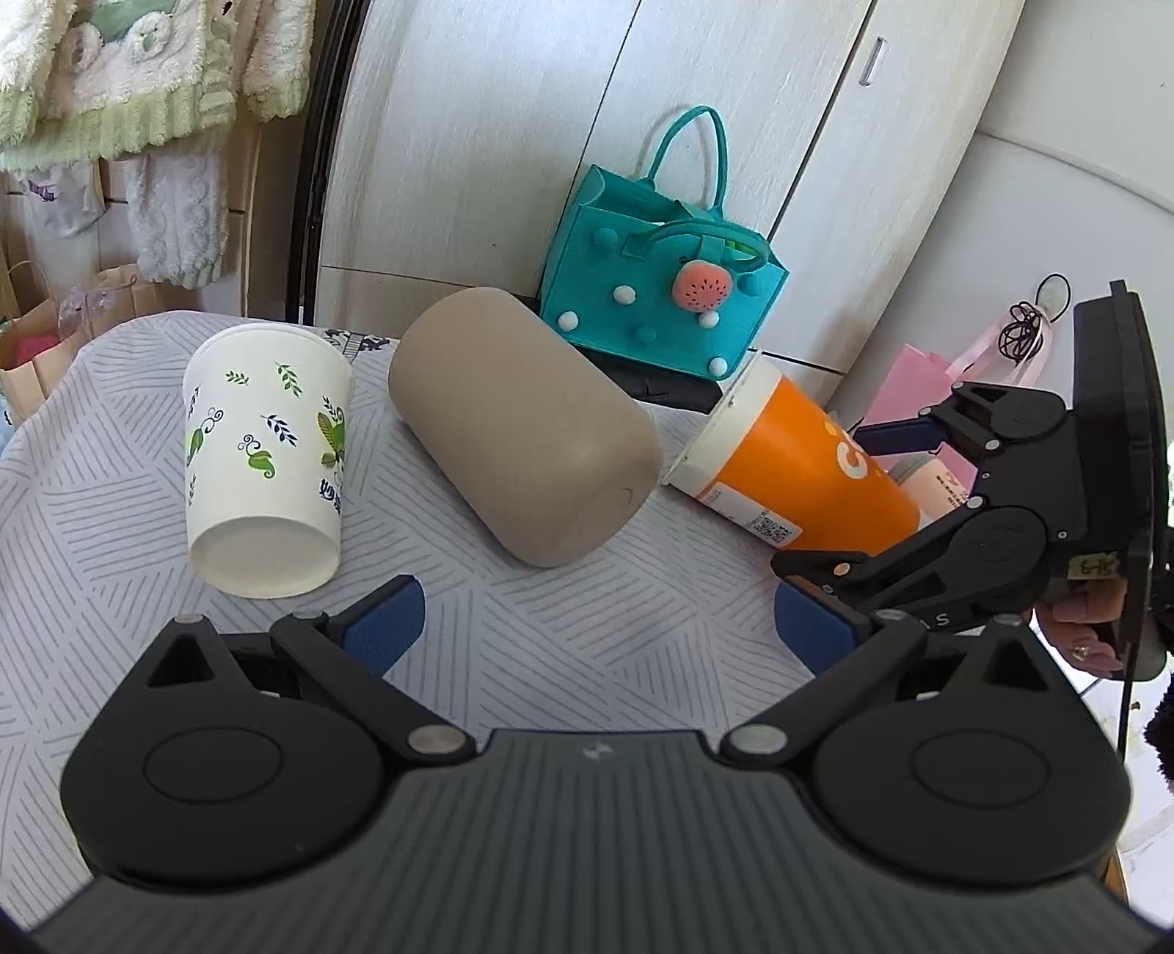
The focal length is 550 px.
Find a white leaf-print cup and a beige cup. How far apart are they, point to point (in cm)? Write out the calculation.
White leaf-print cup: pixel (263, 461), depth ~ 14.2 cm
Beige cup: pixel (519, 427), depth ~ 18.9 cm
Difference in the image plane ~ 7.3 cm
Depth difference = 18.9 - 14.2 = 4.7 cm
Straight-line distance = sqrt(difference in the image plane**2 + depth difference**2) = sqrt(7.3**2 + 4.7**2) = 8.7 cm
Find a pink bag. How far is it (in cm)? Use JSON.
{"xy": [923, 382], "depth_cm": 80.6}
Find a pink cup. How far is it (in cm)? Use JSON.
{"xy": [937, 482], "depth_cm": 29.7}
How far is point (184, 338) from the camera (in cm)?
23.5
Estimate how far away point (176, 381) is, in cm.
21.4
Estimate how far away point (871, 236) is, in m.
0.878
